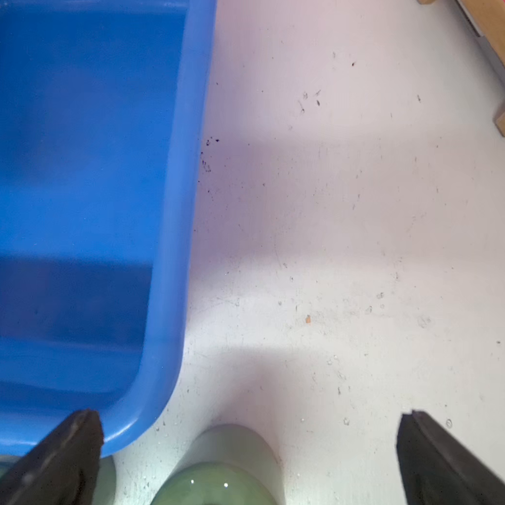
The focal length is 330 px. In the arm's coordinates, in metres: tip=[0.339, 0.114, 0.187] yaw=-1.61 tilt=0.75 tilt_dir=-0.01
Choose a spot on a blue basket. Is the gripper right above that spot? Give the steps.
Blue basket: at (22, 69)
Spot straight below the gripper: (264, 377)
Offset right in the picture ≈ -0.253 m
Offset up in the picture ≈ 0.282 m
Picture right, in the arm's axes = (cos(yaw), sin(yaw)) = (cos(-1.61), sin(-1.61)) = (-0.039, -0.999)
Picture up, in the arm's axes = (-sin(yaw), cos(yaw)) = (0.999, -0.039)
Move = offset right × picture right + offset up × picture up = -0.253 × (-0.039, -0.999) + 0.282 × (0.999, -0.039) = (0.292, 0.242) m
New position = tip + move = (0.339, 0.114) + (0.292, 0.242) = (0.631, 0.356) m
Length of the move = √(0.292² + 0.242²) = 0.379 m
Lined up (within 0.02 m)? 0.379 ≥ 0.02, so no
